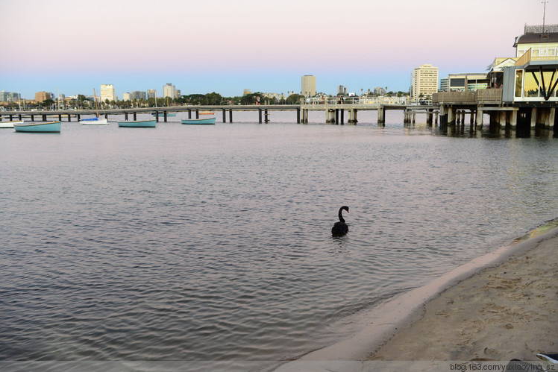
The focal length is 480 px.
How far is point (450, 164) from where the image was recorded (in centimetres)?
3472

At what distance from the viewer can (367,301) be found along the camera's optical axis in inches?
402

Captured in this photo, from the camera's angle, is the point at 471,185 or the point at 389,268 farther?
the point at 471,185

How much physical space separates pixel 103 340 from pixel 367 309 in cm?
512

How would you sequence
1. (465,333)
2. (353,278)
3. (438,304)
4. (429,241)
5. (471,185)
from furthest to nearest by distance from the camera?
(471,185) → (429,241) → (353,278) → (438,304) → (465,333)

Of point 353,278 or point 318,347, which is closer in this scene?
point 318,347

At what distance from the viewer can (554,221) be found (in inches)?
648

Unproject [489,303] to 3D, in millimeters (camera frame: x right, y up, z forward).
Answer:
(3971, -2207, 9033)

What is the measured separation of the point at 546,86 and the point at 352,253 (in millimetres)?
56624

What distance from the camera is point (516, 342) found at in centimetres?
722

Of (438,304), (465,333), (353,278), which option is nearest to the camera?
(465,333)

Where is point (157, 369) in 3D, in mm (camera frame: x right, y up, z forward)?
(-1935, -2929, 7651)

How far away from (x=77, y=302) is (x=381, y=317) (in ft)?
21.3

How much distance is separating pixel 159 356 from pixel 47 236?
383 inches

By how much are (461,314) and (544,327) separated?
4.64 ft

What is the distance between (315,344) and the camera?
27.5ft

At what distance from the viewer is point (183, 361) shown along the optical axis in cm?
792

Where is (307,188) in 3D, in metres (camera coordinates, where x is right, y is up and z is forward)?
(1.49, -0.16, 24.91)

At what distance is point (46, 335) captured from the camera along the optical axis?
8.92 meters

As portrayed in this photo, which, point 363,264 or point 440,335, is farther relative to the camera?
point 363,264

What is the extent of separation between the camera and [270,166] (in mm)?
35436

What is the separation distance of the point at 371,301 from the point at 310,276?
2.03 meters

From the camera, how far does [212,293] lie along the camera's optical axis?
35.5 feet
